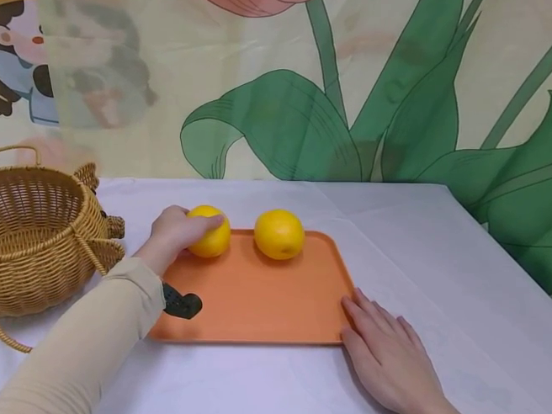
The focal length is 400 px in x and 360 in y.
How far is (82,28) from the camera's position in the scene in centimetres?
49.8

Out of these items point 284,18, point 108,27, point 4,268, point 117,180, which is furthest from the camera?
point 117,180

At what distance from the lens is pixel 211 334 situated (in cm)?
51.7

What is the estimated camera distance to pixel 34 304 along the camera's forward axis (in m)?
0.437

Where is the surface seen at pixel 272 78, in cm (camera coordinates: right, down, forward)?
(-0.6, -22.8, 63.7)

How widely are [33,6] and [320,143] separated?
0.540 m

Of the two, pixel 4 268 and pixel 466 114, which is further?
pixel 466 114

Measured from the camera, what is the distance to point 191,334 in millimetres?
514

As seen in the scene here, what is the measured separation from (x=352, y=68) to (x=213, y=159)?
0.287 m

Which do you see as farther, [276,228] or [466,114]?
[466,114]

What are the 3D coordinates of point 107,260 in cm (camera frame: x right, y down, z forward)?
(-20.5, 7.4, 46.0)

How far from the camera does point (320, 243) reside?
2.284 feet

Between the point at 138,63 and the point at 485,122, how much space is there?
0.610 metres

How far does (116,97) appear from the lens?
0.596 metres

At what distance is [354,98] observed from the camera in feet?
2.370

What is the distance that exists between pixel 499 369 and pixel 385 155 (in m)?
0.423

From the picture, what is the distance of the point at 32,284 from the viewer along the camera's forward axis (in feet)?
1.364

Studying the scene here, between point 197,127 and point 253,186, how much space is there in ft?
0.643

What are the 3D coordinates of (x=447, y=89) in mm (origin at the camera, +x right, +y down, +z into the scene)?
(284, -225, 753)

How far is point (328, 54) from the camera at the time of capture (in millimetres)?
640

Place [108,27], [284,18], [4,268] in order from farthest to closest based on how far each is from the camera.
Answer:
[284,18] > [108,27] > [4,268]

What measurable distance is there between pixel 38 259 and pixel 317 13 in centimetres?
53.1
